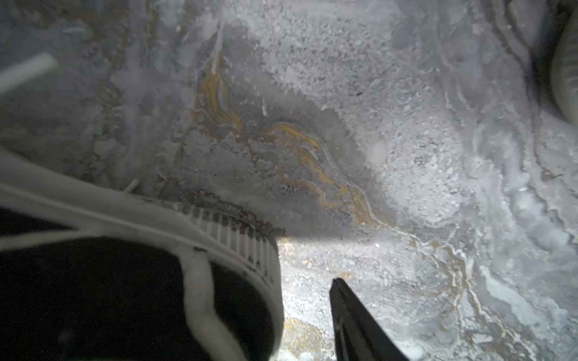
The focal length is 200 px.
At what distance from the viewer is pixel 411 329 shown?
0.141 meters

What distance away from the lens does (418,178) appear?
120 mm

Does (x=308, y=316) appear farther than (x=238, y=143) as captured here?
Yes

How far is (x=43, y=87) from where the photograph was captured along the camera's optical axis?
96 mm

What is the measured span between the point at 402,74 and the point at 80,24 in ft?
0.516

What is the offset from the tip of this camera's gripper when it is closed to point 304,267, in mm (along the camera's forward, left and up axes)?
(30, -15, -2)

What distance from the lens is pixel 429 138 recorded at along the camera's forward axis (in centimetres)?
11.5

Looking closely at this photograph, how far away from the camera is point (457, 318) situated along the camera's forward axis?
0.143 metres

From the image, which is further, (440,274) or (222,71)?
(440,274)

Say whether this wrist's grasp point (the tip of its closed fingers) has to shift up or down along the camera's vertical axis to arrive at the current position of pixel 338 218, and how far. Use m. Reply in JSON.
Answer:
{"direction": "up", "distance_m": 0.027}

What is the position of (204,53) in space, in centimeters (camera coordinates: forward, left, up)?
(9.8, 3.7, 5.6)

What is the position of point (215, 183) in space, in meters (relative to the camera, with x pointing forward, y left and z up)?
(0.111, 0.036, -0.004)

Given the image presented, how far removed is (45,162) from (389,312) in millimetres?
217

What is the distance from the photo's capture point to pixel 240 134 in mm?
107

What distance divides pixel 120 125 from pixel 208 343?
10.1cm

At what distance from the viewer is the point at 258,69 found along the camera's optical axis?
0.333 ft

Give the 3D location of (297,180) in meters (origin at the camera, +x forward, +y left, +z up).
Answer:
(0.114, -0.010, -0.002)

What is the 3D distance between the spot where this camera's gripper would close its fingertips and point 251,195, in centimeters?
4.8

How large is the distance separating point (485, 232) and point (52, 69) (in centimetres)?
25.5

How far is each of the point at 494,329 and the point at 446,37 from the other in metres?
0.189

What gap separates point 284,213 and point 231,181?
0.035 m

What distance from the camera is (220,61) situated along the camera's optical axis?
99 millimetres

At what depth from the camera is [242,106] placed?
0.342 feet

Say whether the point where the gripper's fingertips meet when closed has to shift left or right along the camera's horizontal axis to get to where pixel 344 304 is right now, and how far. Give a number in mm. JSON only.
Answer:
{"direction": "right", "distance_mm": 24}
